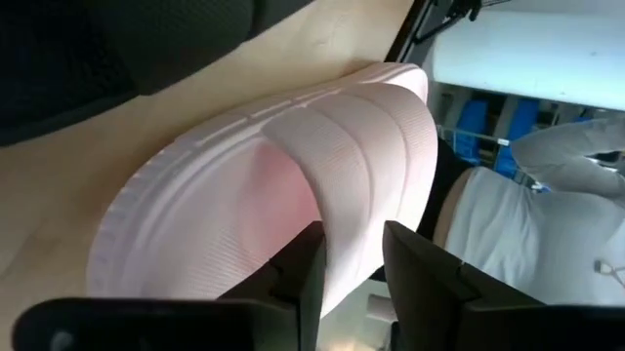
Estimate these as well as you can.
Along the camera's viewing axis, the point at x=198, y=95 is 4.6 in out.
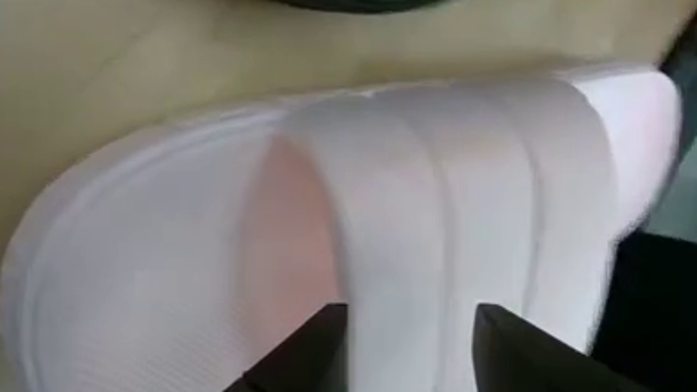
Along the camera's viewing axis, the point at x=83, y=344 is 4.3 in out.
